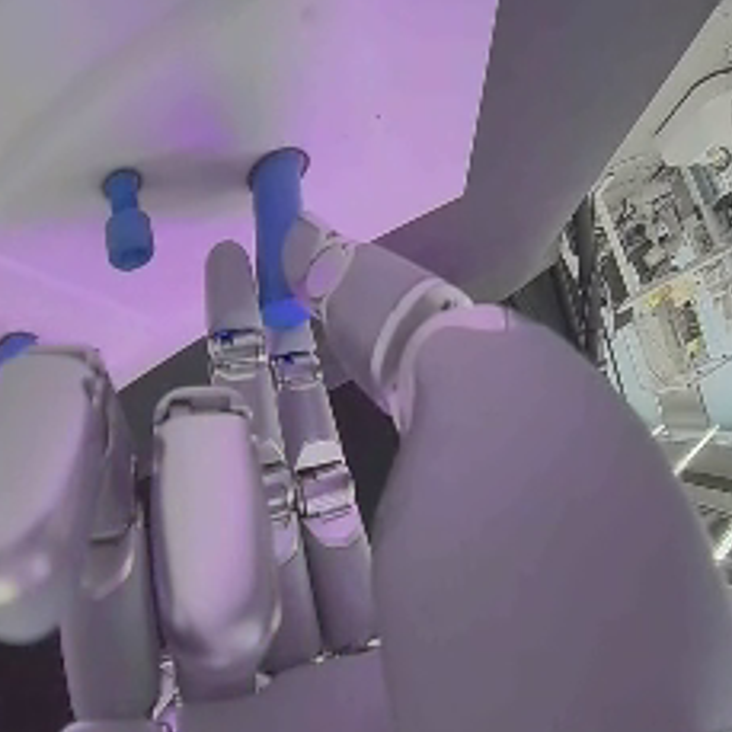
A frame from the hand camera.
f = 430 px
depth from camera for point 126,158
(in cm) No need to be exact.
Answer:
around 11 cm
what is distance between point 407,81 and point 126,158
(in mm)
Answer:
around 89 mm
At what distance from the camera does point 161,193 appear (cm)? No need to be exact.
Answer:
around 12 cm
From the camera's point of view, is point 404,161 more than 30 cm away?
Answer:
no
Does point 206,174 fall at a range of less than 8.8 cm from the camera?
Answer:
no
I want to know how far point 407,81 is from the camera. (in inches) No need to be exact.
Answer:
around 5 in
